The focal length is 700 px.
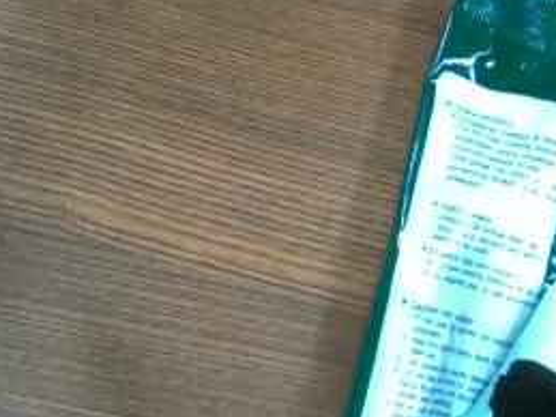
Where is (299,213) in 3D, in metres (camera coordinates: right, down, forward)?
(0.006, 0.002, 0.249)

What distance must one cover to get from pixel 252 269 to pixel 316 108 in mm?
61

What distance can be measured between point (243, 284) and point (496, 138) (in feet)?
0.321

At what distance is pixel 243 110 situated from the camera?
9.63 inches

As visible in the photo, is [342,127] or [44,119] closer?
[44,119]

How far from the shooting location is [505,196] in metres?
0.251

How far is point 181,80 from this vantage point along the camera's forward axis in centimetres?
24.0

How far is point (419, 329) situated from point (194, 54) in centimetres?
11.8

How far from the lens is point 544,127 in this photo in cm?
25.6

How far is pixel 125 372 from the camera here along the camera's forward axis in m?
0.235

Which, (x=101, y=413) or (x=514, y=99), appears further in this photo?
(x=514, y=99)

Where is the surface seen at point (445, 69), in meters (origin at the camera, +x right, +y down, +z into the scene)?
(0.056, -0.048, 0.252)

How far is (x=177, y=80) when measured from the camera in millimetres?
239

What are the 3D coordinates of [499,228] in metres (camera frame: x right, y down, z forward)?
(0.070, 0.006, 0.250)

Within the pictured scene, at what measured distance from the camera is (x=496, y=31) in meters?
0.256

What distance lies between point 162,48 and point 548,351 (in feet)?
0.521

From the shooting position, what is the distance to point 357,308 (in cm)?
25.3

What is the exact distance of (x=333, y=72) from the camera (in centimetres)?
25.2

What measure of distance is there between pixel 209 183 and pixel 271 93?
39mm

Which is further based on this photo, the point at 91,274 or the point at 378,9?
the point at 378,9

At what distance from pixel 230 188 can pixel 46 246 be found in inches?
2.61
